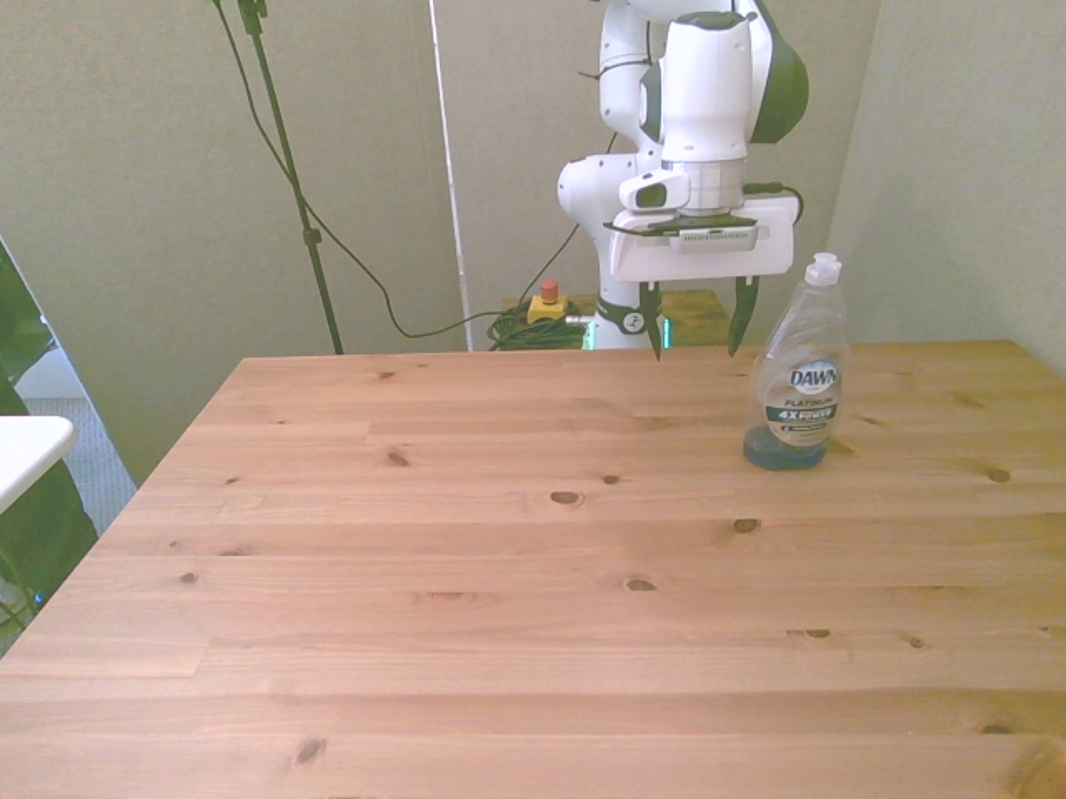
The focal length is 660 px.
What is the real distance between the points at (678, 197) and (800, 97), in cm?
18.3
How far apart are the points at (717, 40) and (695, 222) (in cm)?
16.6
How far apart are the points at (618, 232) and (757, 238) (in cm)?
14.9
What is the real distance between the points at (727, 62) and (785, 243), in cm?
19.6
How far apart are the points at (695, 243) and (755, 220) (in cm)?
6.5
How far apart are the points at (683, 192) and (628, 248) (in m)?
0.082
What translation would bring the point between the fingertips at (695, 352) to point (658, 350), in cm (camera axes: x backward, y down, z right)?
1.1, -0.1, -4.6
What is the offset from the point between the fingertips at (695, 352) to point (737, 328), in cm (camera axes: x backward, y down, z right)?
2.7, -2.5, 4.1
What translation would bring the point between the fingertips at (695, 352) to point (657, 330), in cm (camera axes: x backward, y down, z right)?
2.3, -2.3, -5.0
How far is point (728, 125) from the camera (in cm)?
63.0
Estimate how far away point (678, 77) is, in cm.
62.2
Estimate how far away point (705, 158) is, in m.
0.641
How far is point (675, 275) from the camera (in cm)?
72.0
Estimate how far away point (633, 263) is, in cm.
71.5
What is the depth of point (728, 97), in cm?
61.6
